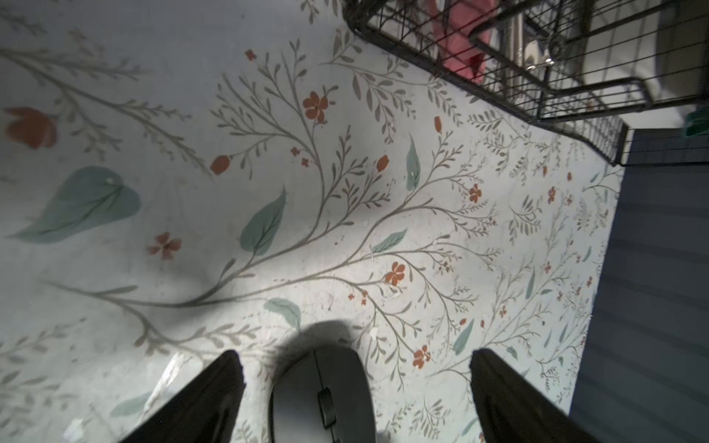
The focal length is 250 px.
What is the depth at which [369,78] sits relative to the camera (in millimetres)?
133

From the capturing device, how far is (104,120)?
0.085 meters

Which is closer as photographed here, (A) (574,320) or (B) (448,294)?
(B) (448,294)

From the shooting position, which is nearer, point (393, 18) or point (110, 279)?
point (110, 279)

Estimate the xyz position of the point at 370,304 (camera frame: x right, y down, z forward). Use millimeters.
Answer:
(10, 50, 159)

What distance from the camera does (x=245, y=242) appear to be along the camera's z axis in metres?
0.115

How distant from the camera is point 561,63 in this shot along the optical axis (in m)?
0.219

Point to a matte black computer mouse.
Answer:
(322,398)

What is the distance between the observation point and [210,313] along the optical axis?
0.112 metres

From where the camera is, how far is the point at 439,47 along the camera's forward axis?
0.145m

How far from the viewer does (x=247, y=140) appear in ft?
0.355

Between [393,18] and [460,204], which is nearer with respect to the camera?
[393,18]

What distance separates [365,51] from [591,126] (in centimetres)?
29.4

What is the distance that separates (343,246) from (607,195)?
0.400 m

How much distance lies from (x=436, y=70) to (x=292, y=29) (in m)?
0.086

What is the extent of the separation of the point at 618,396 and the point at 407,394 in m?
0.472

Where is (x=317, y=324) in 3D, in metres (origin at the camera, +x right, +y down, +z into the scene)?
(-0.021, 0.055, 0.141)

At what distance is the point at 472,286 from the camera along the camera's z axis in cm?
21.2

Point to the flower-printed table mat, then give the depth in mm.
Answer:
(268, 153), 114 mm
